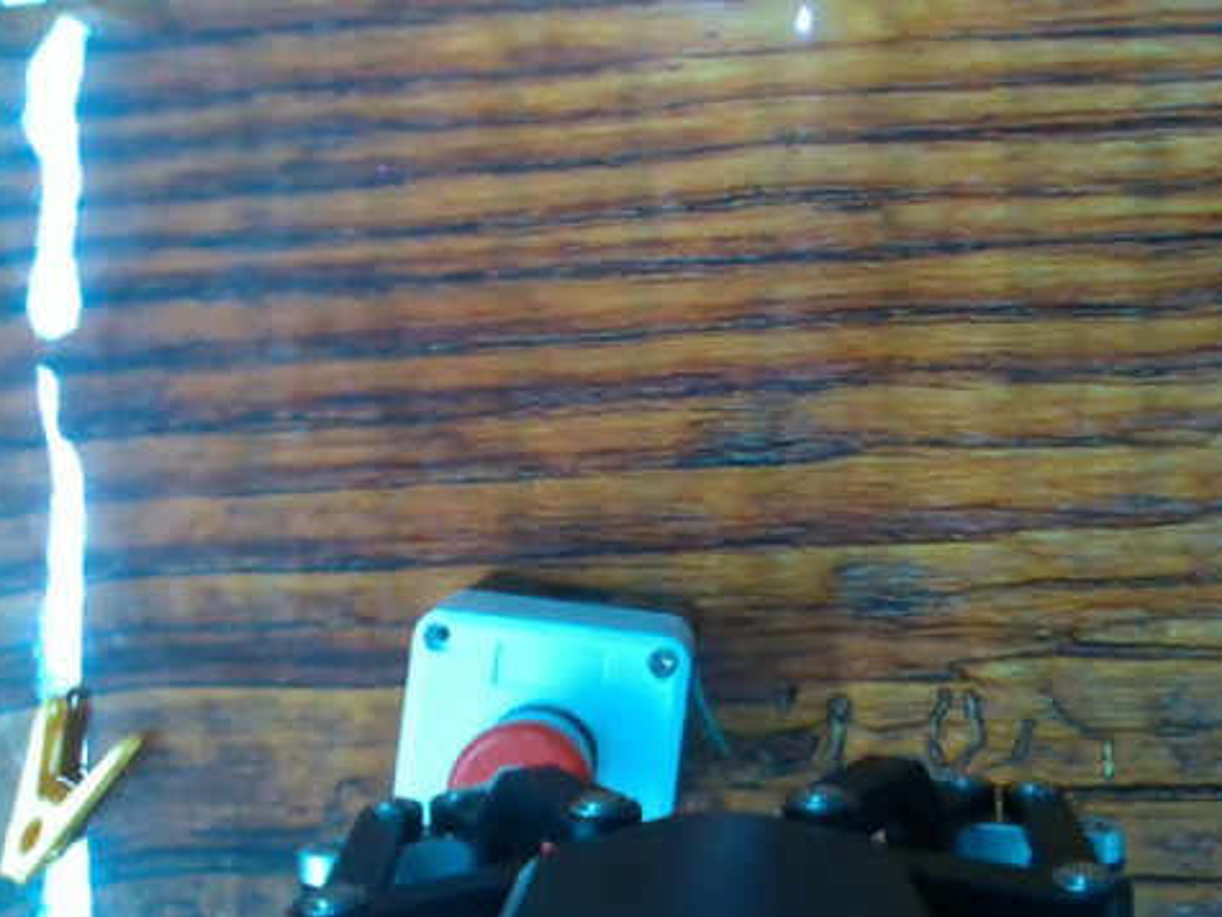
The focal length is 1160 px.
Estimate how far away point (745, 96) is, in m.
0.357
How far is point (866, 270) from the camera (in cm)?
35.9
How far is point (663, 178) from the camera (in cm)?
35.8
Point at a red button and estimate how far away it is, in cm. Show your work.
Pixel: (522, 743)
Opposite edges: (460, 756), (576, 747)
Span in pixels = √((576 − 460)² + (756 − 747)²) = 116 px
Real span ≈ 2.2 cm
Distance from the camera = focal length × real span / span in pixels = 1160 × 2.2 / 116 = 22.0 cm
